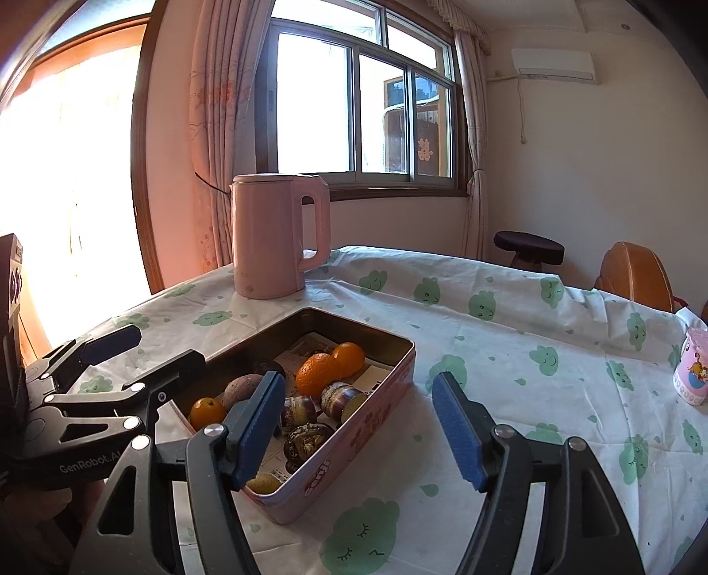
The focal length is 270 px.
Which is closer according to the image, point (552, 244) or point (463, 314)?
point (463, 314)

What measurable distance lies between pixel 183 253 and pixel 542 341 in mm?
1172

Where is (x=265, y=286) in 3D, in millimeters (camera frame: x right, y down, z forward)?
(-158, -31, 451)

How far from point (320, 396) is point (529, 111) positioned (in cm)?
273.2

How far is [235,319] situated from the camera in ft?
1.287

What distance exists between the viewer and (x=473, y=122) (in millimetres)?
1713

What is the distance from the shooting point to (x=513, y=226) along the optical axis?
6.946 feet

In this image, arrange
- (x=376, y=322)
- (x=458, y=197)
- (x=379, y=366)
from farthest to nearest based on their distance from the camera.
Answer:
(x=458, y=197)
(x=376, y=322)
(x=379, y=366)

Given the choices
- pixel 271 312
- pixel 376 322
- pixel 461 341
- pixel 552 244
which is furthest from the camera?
pixel 552 244

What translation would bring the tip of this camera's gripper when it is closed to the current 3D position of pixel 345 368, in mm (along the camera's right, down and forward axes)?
(-12, 27, 135)

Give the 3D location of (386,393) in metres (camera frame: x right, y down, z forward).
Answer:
(0.024, 0.072, 0.213)

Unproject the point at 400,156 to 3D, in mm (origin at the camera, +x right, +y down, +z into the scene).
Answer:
(305, -1037, 1682)

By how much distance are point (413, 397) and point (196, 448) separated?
21.7 cm

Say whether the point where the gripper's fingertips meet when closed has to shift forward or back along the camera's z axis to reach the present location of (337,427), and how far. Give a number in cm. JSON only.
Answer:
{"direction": "forward", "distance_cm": 8.9}

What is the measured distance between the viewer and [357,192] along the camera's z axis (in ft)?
4.567

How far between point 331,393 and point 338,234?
4.215ft

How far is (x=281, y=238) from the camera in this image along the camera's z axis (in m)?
0.434

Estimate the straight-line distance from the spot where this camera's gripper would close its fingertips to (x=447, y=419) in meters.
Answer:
0.048

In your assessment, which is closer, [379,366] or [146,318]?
[379,366]

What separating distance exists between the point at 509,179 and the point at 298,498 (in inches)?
104.32

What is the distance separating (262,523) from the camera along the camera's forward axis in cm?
13.3

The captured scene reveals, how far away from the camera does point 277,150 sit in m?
1.070

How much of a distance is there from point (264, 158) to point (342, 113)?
608mm

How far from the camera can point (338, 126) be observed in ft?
4.231

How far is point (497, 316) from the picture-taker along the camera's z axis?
371mm

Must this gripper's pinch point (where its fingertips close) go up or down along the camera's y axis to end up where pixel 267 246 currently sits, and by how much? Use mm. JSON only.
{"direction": "up", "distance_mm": 135}

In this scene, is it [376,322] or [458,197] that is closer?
[376,322]
